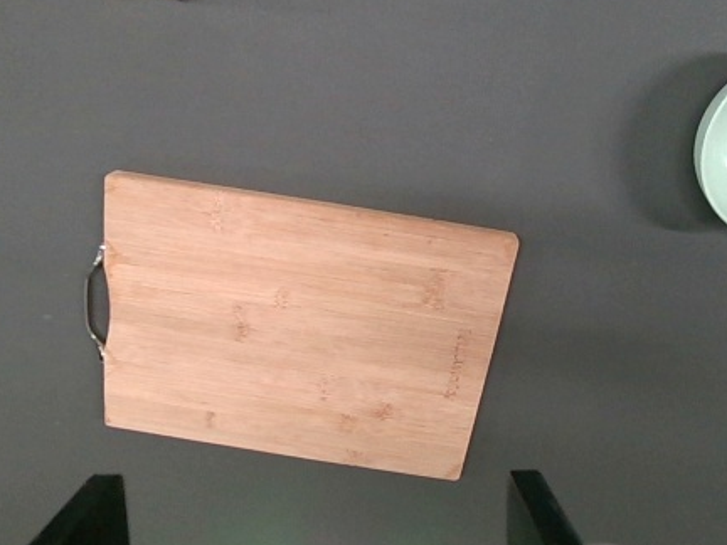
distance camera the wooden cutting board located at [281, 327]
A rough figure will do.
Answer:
It's about 0.55 m away.
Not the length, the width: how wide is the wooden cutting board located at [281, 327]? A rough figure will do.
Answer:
0.32 m, roughly.
